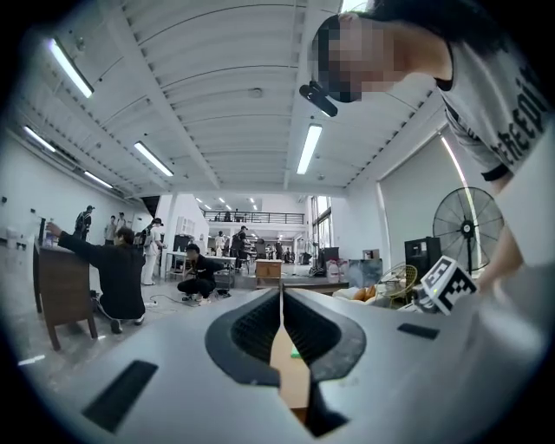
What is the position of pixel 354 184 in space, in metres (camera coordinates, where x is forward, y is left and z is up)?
(3.205, -2.089, 1.083)

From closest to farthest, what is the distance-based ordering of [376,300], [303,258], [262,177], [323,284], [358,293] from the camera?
1. [376,300]
2. [358,293]
3. [323,284]
4. [262,177]
5. [303,258]

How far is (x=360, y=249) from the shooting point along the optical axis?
3066 mm

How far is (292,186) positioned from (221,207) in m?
4.066

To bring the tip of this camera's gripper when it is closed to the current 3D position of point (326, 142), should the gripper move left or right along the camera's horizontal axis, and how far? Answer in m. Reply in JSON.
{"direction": "right", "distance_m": 0.888}

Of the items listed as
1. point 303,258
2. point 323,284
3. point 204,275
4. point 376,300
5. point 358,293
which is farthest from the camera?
point 303,258

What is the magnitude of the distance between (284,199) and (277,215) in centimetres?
91.4

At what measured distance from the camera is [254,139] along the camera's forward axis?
211.5 cm

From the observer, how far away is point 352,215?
3.462 meters

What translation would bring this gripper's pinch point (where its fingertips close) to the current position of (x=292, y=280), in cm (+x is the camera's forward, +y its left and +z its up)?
(302.1, -35.5, -139.9)

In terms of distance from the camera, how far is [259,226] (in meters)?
6.118

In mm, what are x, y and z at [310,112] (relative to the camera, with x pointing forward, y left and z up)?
(1548, -468, 1649)

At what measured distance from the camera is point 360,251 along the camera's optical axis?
10.053ft

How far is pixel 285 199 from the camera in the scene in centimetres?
637.5

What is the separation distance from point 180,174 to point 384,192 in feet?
17.315

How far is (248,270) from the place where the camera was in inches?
147.74

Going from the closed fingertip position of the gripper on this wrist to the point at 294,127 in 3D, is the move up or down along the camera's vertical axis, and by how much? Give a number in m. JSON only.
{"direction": "up", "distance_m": 1.518}

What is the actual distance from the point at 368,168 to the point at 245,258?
4.195 metres

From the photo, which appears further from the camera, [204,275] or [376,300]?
[204,275]

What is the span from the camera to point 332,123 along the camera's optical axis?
1689mm

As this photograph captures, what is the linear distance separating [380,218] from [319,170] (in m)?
1.797

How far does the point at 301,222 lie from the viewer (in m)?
6.276

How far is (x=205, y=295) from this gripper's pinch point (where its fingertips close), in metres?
2.423

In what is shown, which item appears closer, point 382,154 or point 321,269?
point 382,154

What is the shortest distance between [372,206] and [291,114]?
8.473ft

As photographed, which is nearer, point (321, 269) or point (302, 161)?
point (302, 161)

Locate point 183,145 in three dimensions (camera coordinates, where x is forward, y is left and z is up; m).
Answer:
(2.062, 1.934, 1.599)
